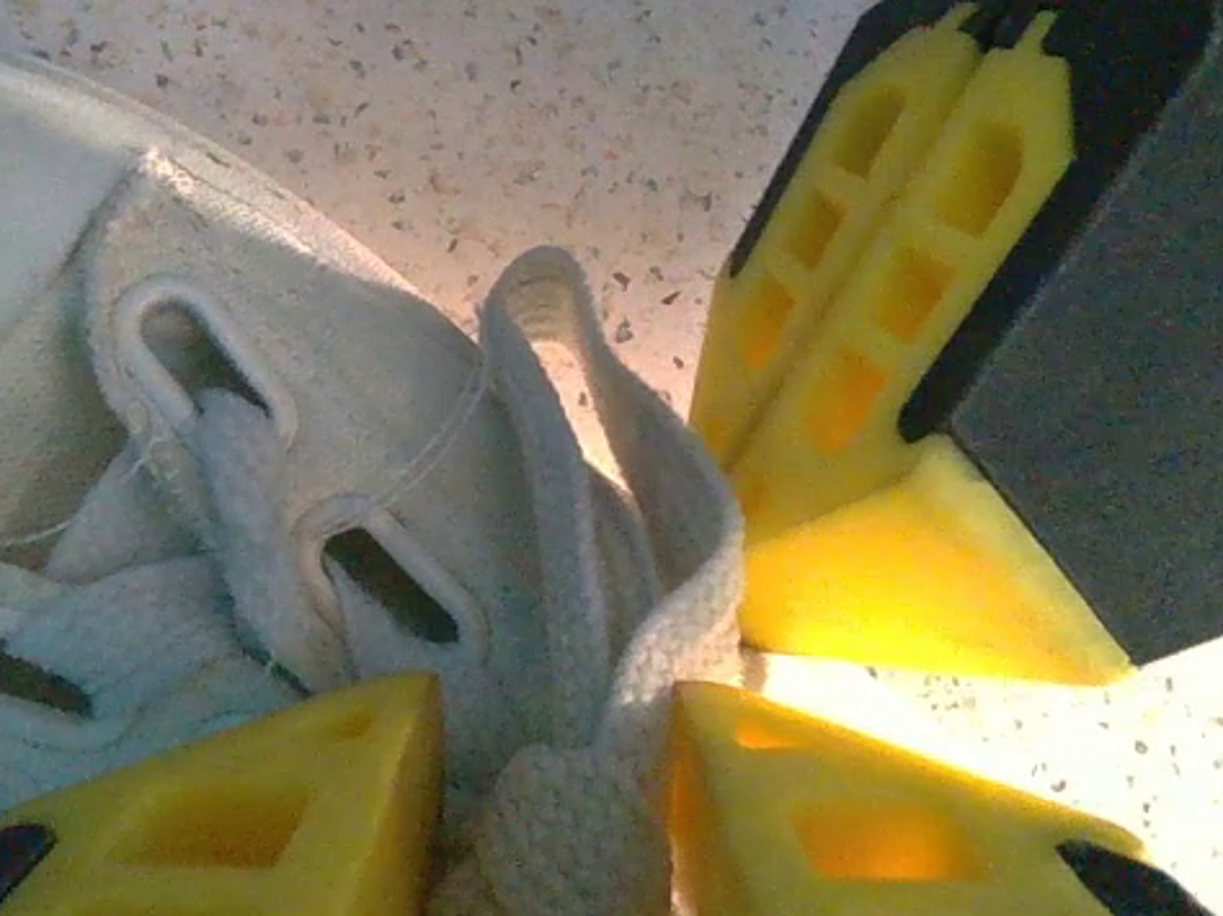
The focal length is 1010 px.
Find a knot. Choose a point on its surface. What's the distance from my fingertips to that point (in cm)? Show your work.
Where the fingertips would meet: at (552, 734), depth: about 9.3 cm
Knot: at (558, 894), depth: about 8.0 cm
Ahead = object depth - fingertip depth = 8.0 - 9.3 = -1.3 cm
Right of the fingertips: about 0.0 cm
Down from the fingertips: about 0.8 cm
Straight-line distance = sqrt(ahead^2 + right^2 + down^2) = sqrt((-1.3)^2 + 0.0^2 + 0.8^2) = 1.5 cm
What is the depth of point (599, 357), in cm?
11.6
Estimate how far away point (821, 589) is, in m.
0.097
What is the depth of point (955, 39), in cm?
9.8
